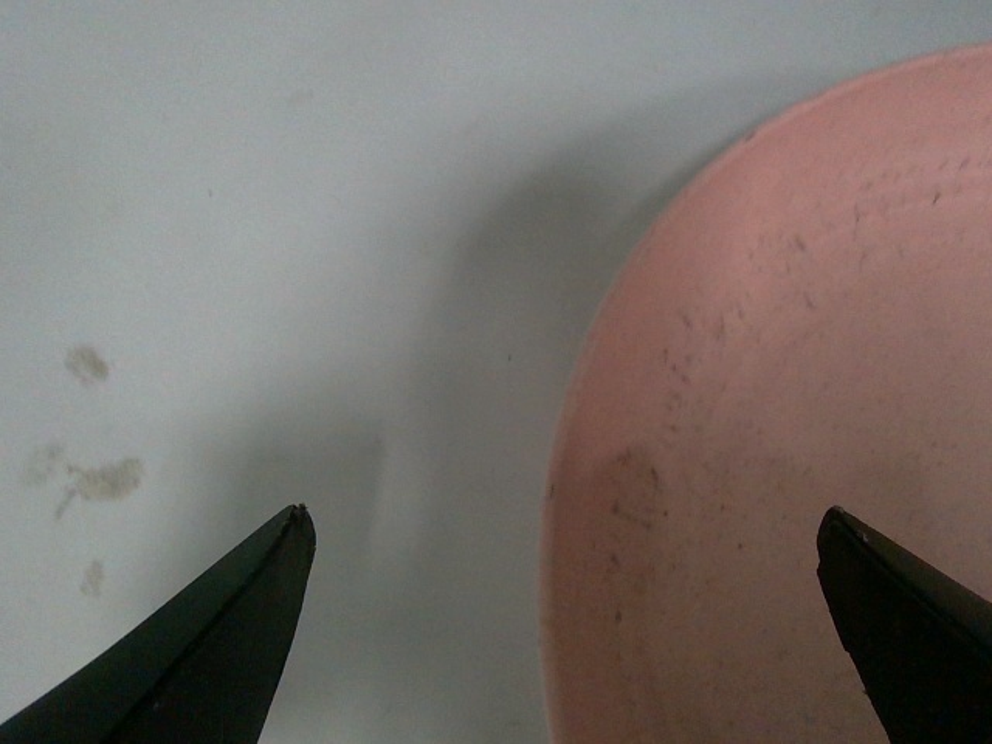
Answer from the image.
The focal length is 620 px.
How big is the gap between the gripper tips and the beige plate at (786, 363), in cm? 7.1
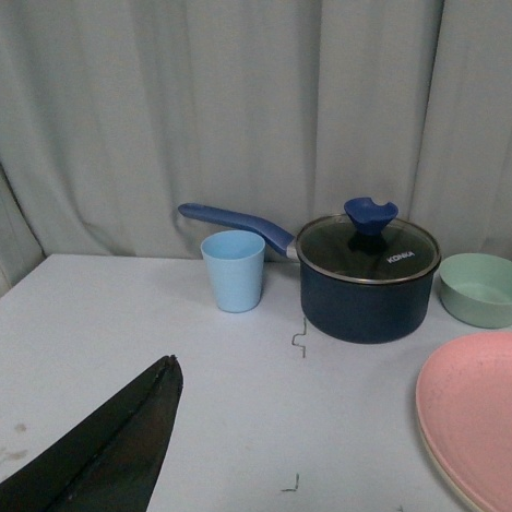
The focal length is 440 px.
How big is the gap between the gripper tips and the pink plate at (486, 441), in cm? 34.0
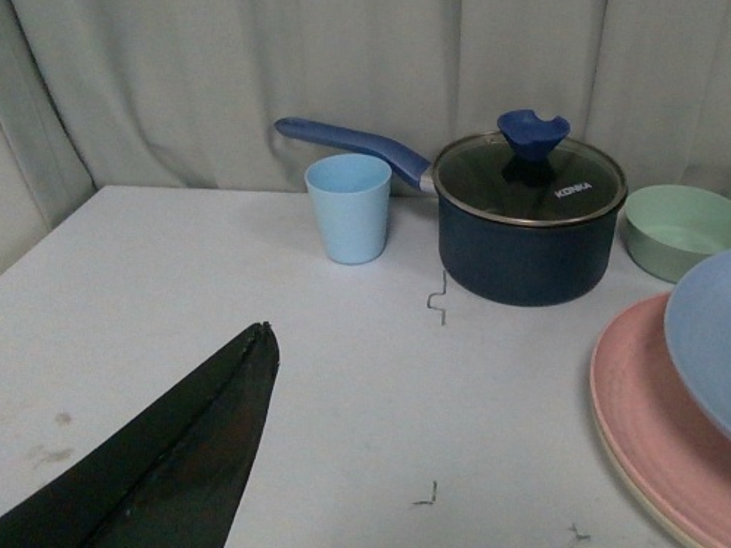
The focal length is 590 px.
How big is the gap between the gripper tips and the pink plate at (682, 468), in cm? 32.1
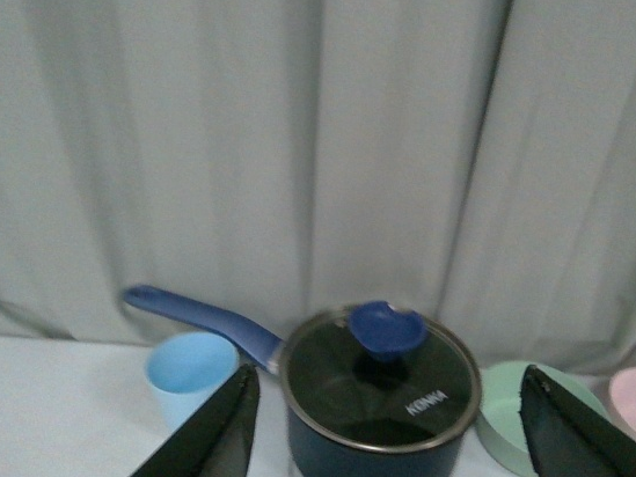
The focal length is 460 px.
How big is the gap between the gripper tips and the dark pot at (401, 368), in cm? 29.1
